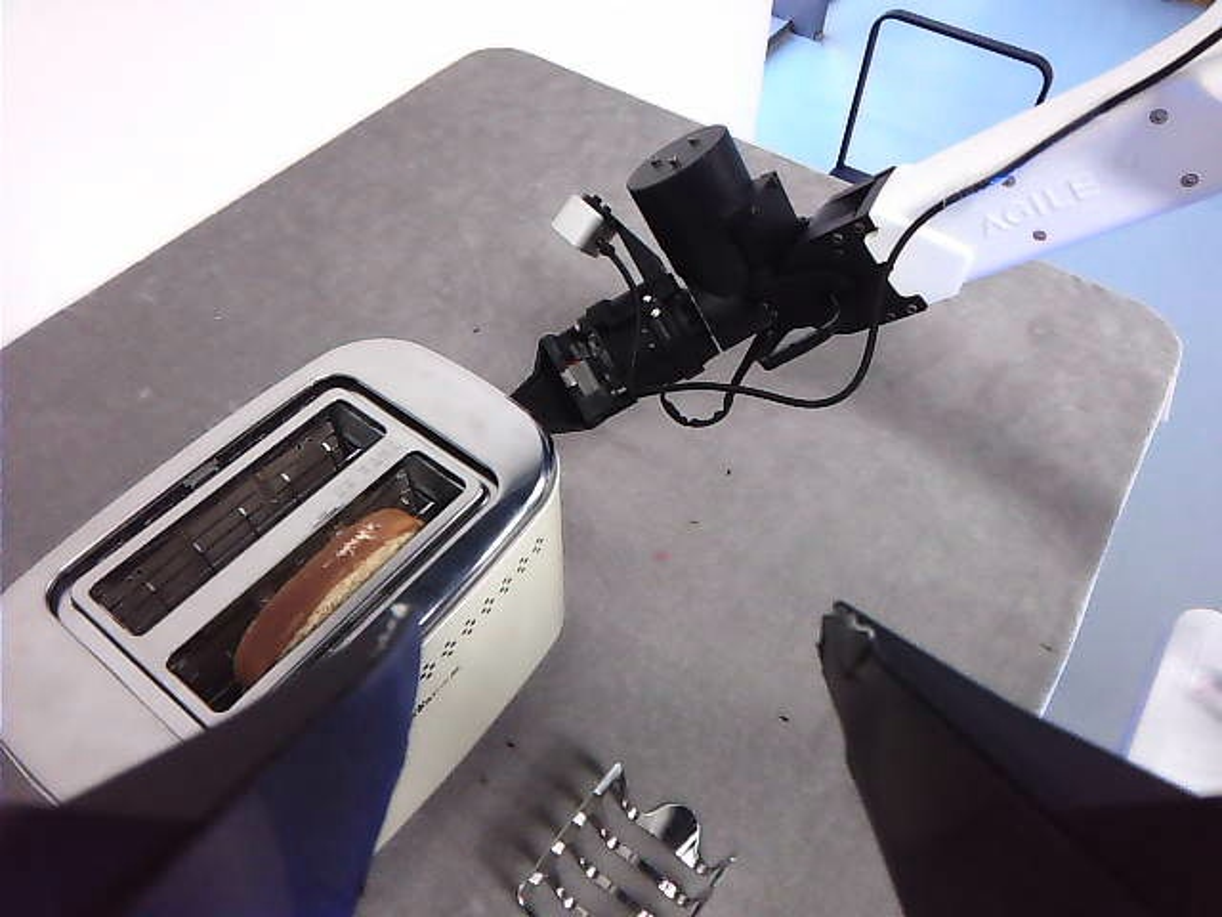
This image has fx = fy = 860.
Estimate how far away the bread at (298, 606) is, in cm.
36.2
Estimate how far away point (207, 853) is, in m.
0.075
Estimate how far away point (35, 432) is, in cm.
63.8
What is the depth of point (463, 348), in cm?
71.0
